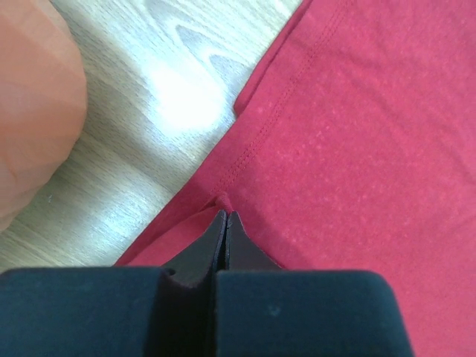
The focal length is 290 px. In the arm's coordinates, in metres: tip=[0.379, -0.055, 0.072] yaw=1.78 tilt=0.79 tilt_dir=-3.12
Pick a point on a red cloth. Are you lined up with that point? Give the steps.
Red cloth: pixel (344, 163)
Going straight down, the gripper lands at: (217, 203)
Gap right in the image ≈ 0.096 m
Gap up in the image ≈ 0.026 m
Image right, in the arm's axes = (cos(yaw), sin(yaw)) = (cos(1.78), sin(1.78)) = (-0.208, 0.978)
Image up, in the arm's axes = (-sin(yaw), cos(yaw)) = (-0.978, -0.208)
Move = gap right · image right + gap up · image up = 0.096 · (-0.208, 0.978) + 0.026 · (-0.978, -0.208) = (-0.045, 0.088) m
New position = tip + move = (0.379, -0.055) + (-0.045, 0.088) = (0.334, 0.033) m
Length of the move = √((-0.045)² + 0.088²) = 0.099 m
Lined up (within 0.02 m)? 0.099 ≥ 0.02, so no
